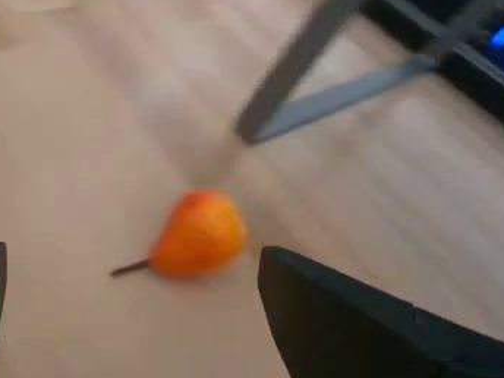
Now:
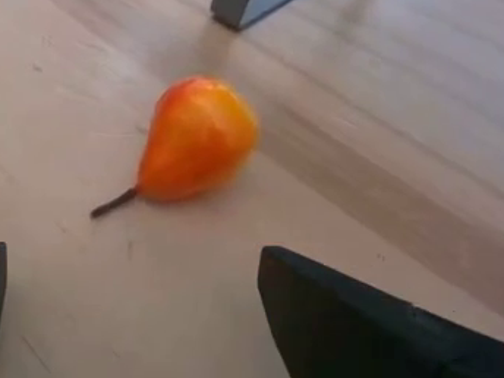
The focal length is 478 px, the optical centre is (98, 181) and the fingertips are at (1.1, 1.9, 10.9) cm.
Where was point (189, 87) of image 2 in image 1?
[201, 197]
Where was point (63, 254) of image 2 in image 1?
[86, 300]
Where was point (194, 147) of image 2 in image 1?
[196, 243]
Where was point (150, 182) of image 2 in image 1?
[159, 259]
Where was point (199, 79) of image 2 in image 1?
[209, 193]
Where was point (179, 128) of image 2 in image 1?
[188, 225]
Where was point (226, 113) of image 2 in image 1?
[224, 223]
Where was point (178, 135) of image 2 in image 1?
[187, 230]
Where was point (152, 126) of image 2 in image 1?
[169, 218]
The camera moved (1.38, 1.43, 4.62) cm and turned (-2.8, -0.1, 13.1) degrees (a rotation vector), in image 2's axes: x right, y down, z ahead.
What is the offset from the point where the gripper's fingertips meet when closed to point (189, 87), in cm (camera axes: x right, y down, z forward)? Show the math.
Match in image 1: (201, 197)
Lens distortion: small
With the camera's turn undone = (201, 197) rotated by (2.8, 0.1, -13.1) degrees = (200, 150)
Parallax in y = 150 − 87 = 63 px
Pixels from centre = 150 − 181 = -31 px
Depth = (focal length × move down − pixels from centre × move ahead) ÷ parallax = (478 × 1.43 − (-31) × 4.62) ÷ 63 = (683.54 − (-143.22)) ÷ 63 = 826.76 ÷ 63 = 13.1 cm
Right of the camera = (x − centre x) × depth ÷ focal length = (189 − 98) × 13.1 ÷ 478 = 2.5 cm
Down from the camera = (y − centre y) × depth ÷ focal length = (87 − 181) × 13.1 ÷ 478 = -2.6 cm
From the fingertips = (right, down, depth) − fingertips = (2.5, -2.6, 13.1) − (1.1, 1.9, 10.9) = (1.4, -4.5, 2.2) cm
Is that point where the fingertips would close? no
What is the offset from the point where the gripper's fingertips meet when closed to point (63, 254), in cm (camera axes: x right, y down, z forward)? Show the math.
Match in image 1: (86, 300)
Lens distortion: small
With the camera's turn undone = (86, 300) rotated by (2.8, 0.1, -13.1) degrees = (111, 275)
Parallax in x = 111 − 63 = 48 px
Pixels from centre = 111 − 98 = 13 px
Depth = (focal length × move right − pixels from centre × move ahead) ÷ parallax = (478 × 1.38 − 13 × 4.62) ÷ 48 = (659.64 − 60.06) ÷ 48 = 599.58 ÷ 48 = 12.5 cm
Right of the camera = (x − centre x) × depth ÷ focal length = (63 − 98) × 12.5 ÷ 478 = -0.9 cm
Down from the camera = (y − centre y) × depth ÷ focal length = (254 − 181) × 12.5 ÷ 478 = 1.9 cm
From the fingertips = (right, down, depth) − fingertips = (-0.9, 1.9, 12.5) − (1.1, 1.9, 10.9) = (-2.0, 0.0, 1.6) cm
Is that point where the fingertips would close? maybe
